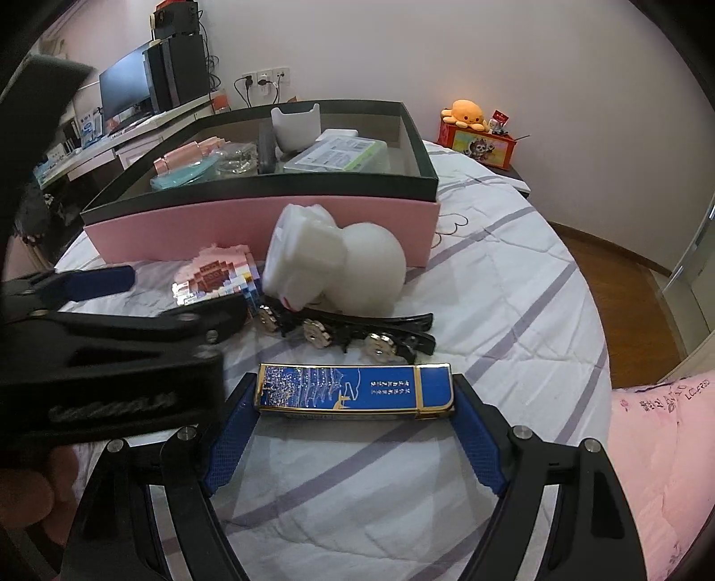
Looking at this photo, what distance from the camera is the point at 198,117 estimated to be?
0.897 metres

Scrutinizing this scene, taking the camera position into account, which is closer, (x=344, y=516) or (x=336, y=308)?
(x=344, y=516)

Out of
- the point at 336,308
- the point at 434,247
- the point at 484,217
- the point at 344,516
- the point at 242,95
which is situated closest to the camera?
the point at 344,516

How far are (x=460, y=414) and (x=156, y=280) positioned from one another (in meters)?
0.204

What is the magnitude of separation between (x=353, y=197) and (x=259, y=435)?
0.121m

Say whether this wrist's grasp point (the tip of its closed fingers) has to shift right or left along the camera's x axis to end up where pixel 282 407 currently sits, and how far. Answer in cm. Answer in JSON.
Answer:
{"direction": "left", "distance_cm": 2.8}

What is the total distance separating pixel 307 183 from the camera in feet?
0.426

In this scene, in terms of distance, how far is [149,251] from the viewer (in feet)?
0.550

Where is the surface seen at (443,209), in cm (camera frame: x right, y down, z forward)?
(7.4, -7.8, 20.5)

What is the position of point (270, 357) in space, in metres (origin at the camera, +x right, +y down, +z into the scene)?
(-0.040, 0.025, 0.129)

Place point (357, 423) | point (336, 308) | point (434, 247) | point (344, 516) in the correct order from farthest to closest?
point (434, 247), point (336, 308), point (357, 423), point (344, 516)

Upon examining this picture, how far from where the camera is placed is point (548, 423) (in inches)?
3.96

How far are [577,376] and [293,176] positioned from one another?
0.626 ft

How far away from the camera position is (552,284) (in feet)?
0.514

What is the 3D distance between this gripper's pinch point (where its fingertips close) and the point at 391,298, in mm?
44

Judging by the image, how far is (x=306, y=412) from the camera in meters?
0.098

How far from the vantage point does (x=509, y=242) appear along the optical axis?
18.3cm

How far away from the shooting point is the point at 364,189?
0.130m

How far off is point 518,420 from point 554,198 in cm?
176.4

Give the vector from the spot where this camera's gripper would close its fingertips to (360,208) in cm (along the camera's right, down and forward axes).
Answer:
(0.3, -8.7, 0.8)

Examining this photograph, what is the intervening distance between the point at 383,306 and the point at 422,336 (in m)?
0.024

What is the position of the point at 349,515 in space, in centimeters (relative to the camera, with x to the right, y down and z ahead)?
(-0.1, 8.0, 8.4)

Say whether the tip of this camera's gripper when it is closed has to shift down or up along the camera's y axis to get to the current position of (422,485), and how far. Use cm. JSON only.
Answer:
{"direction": "down", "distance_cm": 3.5}

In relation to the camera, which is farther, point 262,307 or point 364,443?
point 262,307

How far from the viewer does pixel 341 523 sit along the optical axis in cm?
8.2

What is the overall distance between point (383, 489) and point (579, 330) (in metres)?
0.154

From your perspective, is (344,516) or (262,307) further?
(262,307)
